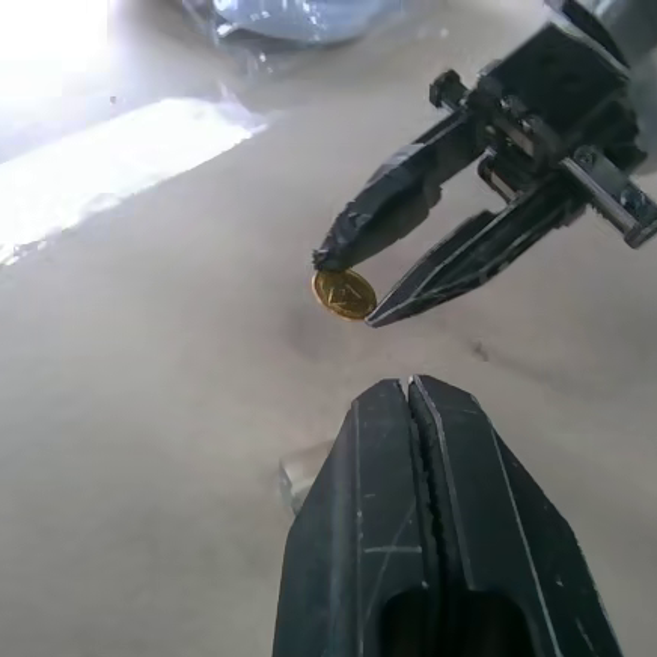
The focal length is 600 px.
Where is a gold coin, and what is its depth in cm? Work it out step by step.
Position in the image: (345, 294)
Edge pixels: (318, 271), (369, 313)
Span in pixels = sqrt((369 - 318)**2 + (313 - 271)**2) = 66 px
Actual span ~ 2.2 cm
Distance from the camera = focal length * actual span / span in pixels = 600 * 2.2 / 66 = 20.0 cm
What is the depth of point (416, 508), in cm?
6.4
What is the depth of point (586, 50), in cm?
16.8
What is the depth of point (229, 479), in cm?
18.4
